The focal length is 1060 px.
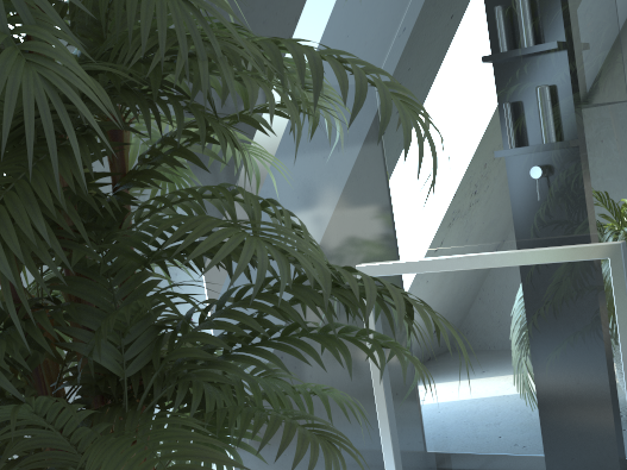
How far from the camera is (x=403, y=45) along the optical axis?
2414 mm

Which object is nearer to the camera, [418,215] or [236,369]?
[236,369]

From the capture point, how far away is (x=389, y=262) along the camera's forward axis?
93.0 inches

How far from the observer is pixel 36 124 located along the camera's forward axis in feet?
4.21

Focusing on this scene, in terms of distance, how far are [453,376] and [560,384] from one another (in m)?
0.27

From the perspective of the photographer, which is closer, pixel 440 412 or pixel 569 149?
pixel 569 149

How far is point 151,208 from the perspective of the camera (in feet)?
4.44

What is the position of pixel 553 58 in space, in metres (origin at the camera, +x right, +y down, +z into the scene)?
(0.51, -0.37, 2.21)

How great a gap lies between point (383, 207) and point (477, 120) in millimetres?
322

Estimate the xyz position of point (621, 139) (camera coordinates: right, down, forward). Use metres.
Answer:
(0.63, -0.20, 2.15)

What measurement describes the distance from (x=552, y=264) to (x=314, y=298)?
110 cm

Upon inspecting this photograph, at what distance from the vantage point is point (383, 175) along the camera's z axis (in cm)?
249

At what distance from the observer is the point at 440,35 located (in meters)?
2.36

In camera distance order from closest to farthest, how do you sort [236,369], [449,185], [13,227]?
[13,227], [236,369], [449,185]

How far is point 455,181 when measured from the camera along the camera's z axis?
2.38 meters

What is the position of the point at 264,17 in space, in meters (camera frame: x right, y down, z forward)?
(-0.12, -0.54, 2.63)

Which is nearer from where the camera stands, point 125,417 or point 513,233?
point 125,417

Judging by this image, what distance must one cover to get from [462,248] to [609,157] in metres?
0.40

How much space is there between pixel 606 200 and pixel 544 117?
0.22m

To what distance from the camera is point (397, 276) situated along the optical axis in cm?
250

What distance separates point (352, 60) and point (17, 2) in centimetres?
41

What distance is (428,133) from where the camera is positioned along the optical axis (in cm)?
123

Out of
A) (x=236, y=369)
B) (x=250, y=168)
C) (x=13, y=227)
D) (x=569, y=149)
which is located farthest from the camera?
(x=569, y=149)
